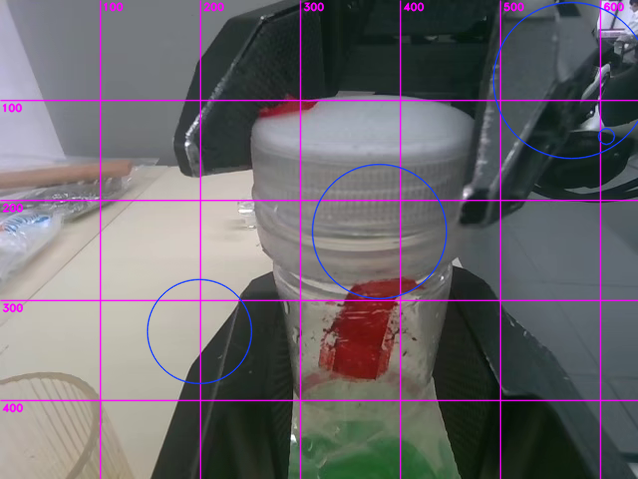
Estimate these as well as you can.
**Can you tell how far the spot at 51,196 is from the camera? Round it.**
approximately 46 cm

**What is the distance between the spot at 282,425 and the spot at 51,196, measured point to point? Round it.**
approximately 51 cm

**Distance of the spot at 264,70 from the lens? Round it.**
approximately 7 cm

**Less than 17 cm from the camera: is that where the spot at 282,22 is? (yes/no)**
yes

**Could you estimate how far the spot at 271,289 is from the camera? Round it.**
approximately 7 cm

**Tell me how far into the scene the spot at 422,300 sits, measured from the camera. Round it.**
approximately 6 cm

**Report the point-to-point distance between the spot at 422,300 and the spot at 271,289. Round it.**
approximately 3 cm

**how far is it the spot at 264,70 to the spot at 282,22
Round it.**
approximately 1 cm

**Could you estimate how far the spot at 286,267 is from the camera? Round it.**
approximately 6 cm

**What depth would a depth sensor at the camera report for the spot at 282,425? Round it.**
approximately 6 cm

